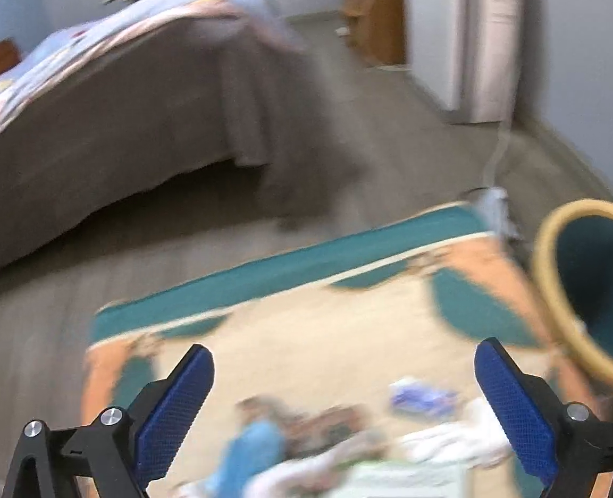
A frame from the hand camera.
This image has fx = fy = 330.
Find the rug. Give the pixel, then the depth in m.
(293, 318), 0.320 meters

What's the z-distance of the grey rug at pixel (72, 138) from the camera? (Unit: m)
I can't answer that: there isn't a grey rug in the photo.

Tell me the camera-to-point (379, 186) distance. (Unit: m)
About 0.782 meters

